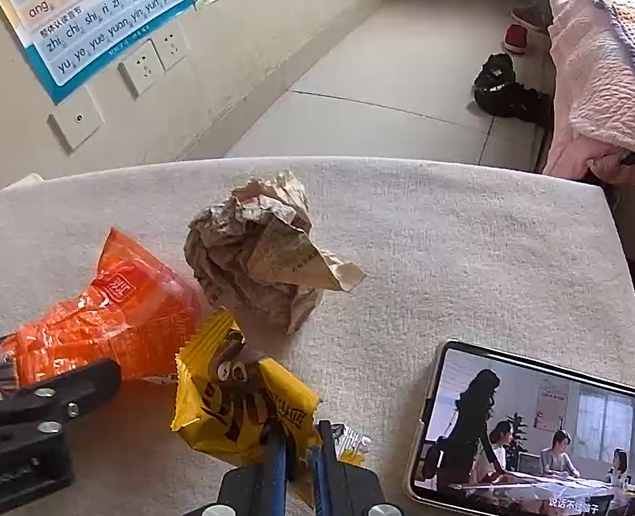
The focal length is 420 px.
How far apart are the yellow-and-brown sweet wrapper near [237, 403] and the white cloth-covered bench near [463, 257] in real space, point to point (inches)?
around 6.0 inches
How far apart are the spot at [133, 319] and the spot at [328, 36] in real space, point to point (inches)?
around 54.7 inches
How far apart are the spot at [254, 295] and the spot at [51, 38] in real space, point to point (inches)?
around 25.3 inches
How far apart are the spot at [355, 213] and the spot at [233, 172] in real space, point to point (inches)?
around 3.7 inches
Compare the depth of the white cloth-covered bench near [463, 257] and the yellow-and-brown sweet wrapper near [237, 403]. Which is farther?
the white cloth-covered bench
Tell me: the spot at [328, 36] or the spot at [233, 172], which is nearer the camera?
the spot at [233, 172]
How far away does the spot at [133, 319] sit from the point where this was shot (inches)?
around 7.0 inches
